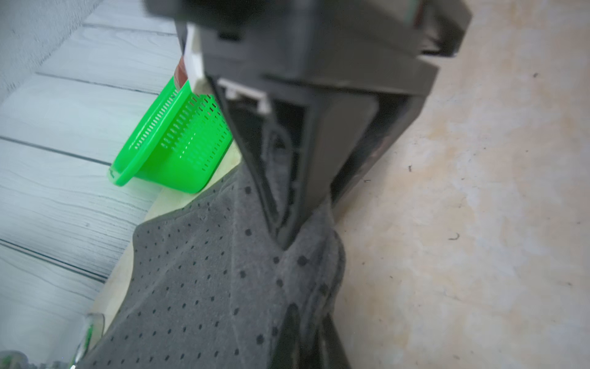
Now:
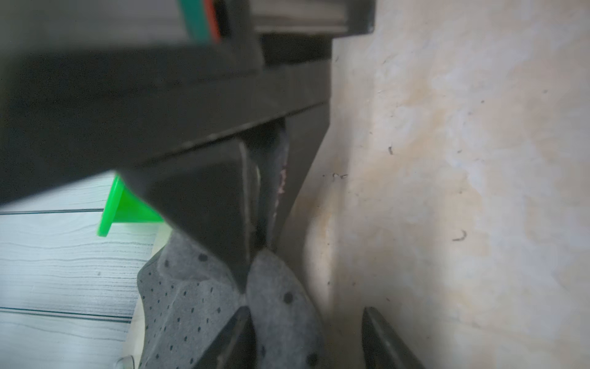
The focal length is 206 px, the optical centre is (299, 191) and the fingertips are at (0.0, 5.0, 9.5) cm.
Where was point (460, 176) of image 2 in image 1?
[461, 196]
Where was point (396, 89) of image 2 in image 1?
[422, 125]
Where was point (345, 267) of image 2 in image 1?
[358, 250]
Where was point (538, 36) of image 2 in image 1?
[529, 113]
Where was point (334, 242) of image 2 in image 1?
[351, 230]
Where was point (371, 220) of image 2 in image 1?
[386, 217]
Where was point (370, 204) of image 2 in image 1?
[387, 205]
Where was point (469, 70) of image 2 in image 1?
[479, 125]
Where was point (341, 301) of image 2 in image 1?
[350, 276]
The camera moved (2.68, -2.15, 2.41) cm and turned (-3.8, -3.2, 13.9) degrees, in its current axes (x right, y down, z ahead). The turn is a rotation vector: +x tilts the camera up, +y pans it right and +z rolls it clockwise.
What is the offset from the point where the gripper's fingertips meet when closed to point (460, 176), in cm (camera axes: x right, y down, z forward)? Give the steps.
Match in image 1: (461, 196)
Lens distortion: small
Without the rotation = (461, 196) rotated by (3.8, 3.2, -13.9) degrees = (476, 140)
Shift in y = 140 − 176 = -36 px
Pixels from centre = 140 − 191 = -51 px
Depth = (focal length × move down − pixels from centre × move ahead) ÷ shift = (206 × (-2.15) − (-51) × 2.41) ÷ (-36) = (-442.9 − (-122.91)) ÷ (-36) = -319.99 ÷ (-36) = 8.9 cm
Right of the camera = (x − centre x) × depth ÷ focal length = (460 − 299) × 8.9 ÷ 206 = 7.0 cm
Down from the camera = (y − centre y) × depth ÷ focal length = (176 − 191) × 8.9 ÷ 206 = -0.6 cm
Offset = (right, down, depth) − fingertips = (7.0, -0.6, 8.9) − (0.0, 5.0, 9.5) = (7.0, -5.6, -0.6) cm
Would the fingertips close on that exact spot? no
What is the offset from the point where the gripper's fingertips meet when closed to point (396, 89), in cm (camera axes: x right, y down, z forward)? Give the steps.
Match in image 1: (422, 125)
Lens distortion: small
Without the rotation = (422, 125) rotated by (3.8, 3.2, -13.9) degrees = (419, 76)
Shift in x = 419 − 396 = 23 px
Pixels from centre = 419 − 299 = 120 px
Depth = (focal length × move right − pixels from centre × move ahead) ÷ shift = (206 × 2.68 − 120 × 2.41) ÷ 23 = (552.08 − 289.2) ÷ 23 = 262.88 ÷ 23 = 11.4 cm
Right of the camera ≈ 5.4 cm
Down from the camera ≈ -5.3 cm
Offset = (right, down, depth) − fingertips = (5.4, -5.3, 11.4) − (0.0, 5.0, 9.5) = (5.4, -10.3, 1.9) cm
Would the fingertips close on that exact spot? no
